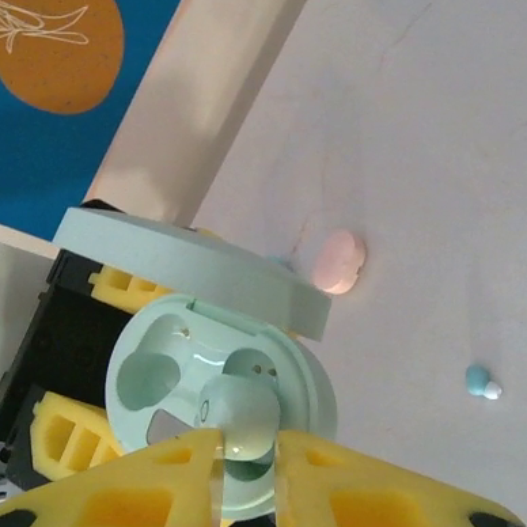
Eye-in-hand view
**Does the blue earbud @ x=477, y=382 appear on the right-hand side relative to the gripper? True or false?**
true

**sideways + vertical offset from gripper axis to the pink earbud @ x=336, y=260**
Go 8.4 cm right and 15.0 cm down.

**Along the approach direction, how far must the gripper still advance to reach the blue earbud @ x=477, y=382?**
Still 23.4 cm.

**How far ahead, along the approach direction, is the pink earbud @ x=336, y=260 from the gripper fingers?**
About 38.3 cm, forward only.

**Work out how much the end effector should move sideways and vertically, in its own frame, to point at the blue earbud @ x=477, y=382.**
Shift 16.5 cm right and 17.3 cm down.

